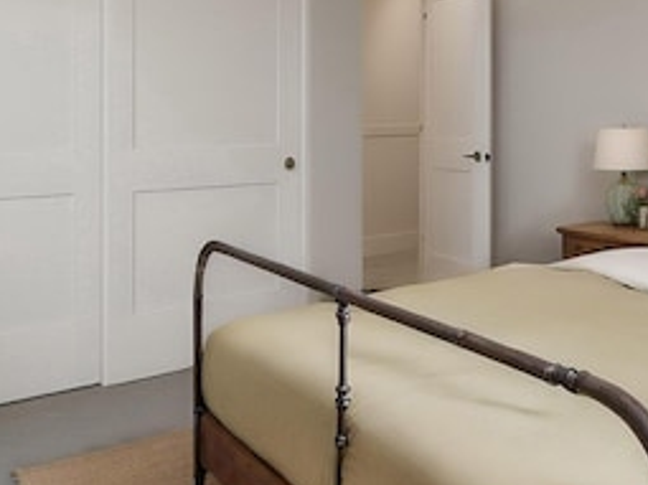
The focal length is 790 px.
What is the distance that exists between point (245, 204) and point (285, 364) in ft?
7.08

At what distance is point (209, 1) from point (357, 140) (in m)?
1.03

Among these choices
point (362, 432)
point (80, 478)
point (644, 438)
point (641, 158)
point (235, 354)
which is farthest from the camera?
point (641, 158)

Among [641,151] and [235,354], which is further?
[641,151]

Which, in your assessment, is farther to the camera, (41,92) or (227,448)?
(41,92)

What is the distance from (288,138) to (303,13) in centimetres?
65

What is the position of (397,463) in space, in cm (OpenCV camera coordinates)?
(15, 39, 152)

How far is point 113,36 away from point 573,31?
2.33m

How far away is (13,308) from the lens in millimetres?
3737

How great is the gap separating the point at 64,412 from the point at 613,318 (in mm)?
2378

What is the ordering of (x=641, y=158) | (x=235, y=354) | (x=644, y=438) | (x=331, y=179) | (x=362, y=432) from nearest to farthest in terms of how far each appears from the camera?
(x=644, y=438), (x=362, y=432), (x=235, y=354), (x=641, y=158), (x=331, y=179)

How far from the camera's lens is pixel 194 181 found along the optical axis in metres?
3.97

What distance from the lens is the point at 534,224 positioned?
4539mm

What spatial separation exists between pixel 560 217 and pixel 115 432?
2.44 metres

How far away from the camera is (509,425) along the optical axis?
1.48m

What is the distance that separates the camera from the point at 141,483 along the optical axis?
114 inches

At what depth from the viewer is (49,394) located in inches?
151

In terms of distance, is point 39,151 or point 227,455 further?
point 39,151

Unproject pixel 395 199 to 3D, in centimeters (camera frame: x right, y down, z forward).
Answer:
(61, -37, 666)

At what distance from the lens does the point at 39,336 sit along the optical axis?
3795 mm

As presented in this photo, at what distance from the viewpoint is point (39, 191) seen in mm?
3688

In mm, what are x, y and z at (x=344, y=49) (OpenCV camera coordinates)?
(113, -1025, 4183)

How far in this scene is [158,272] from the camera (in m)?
4.00
